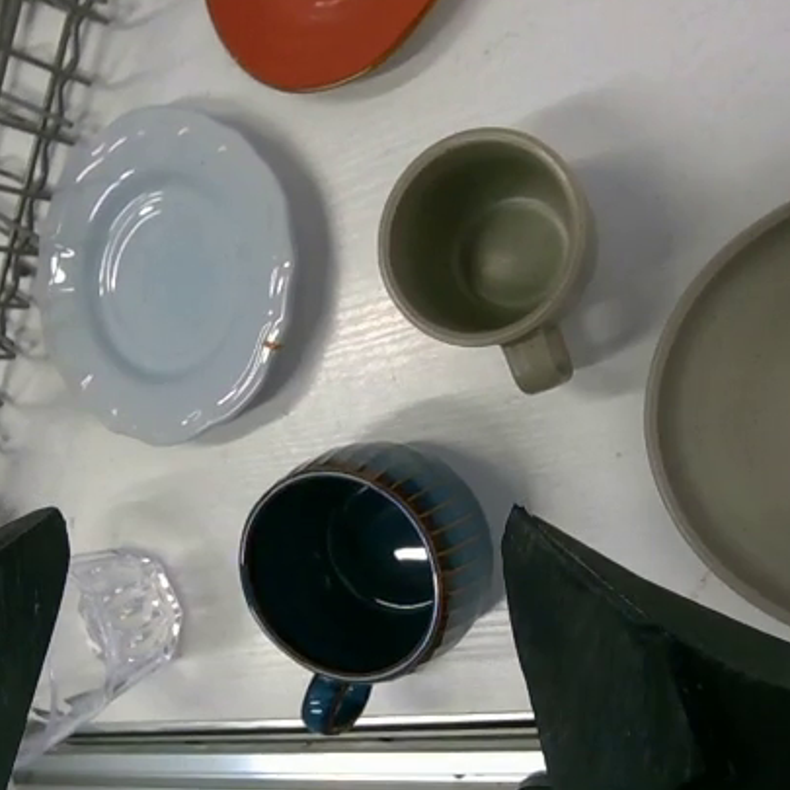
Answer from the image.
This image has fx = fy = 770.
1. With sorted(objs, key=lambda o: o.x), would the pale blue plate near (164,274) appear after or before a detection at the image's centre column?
Before.
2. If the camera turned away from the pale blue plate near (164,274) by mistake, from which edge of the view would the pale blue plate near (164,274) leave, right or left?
Left.
